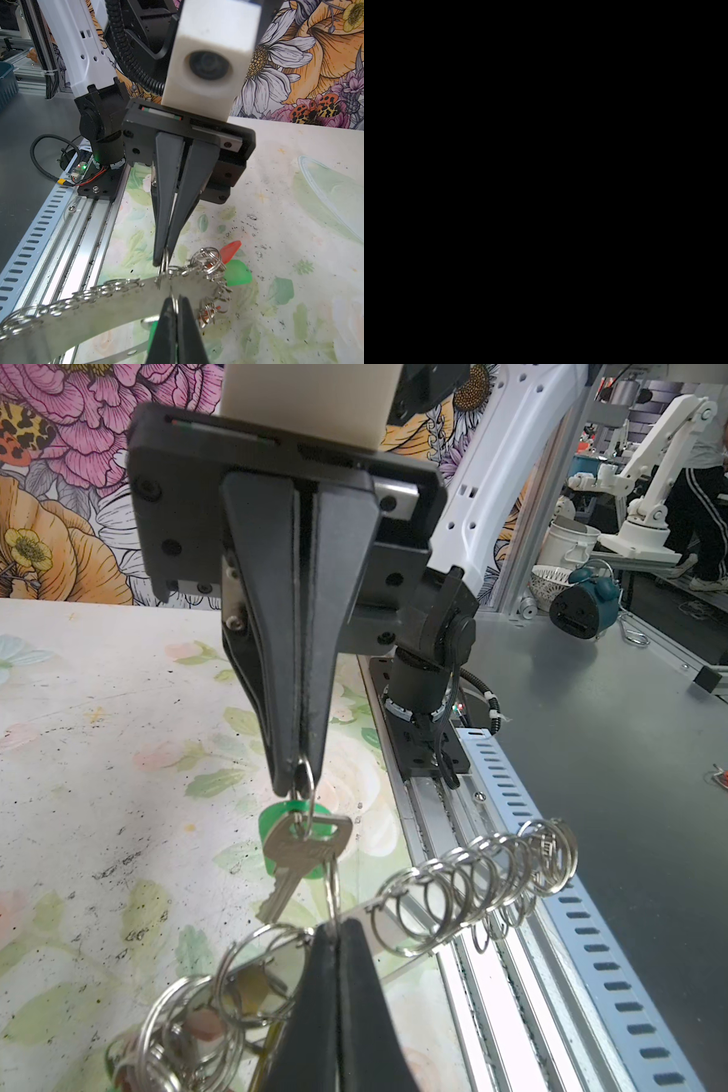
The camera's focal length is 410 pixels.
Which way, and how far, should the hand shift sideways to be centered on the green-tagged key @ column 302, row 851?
Left by 9 mm
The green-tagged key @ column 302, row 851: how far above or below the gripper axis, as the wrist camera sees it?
Up by 6 mm
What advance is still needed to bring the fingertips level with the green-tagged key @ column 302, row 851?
23 mm
